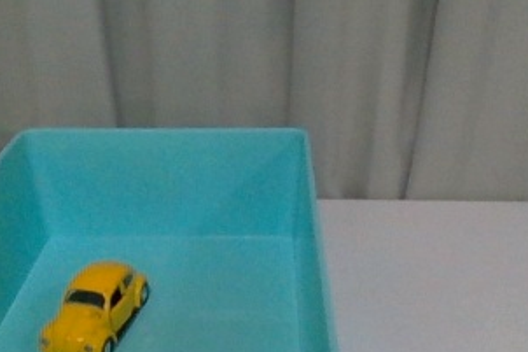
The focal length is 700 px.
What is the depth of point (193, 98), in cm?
62.6
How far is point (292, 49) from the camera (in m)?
0.595
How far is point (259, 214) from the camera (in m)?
0.613
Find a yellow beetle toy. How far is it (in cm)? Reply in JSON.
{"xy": [95, 312], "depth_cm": 46.2}
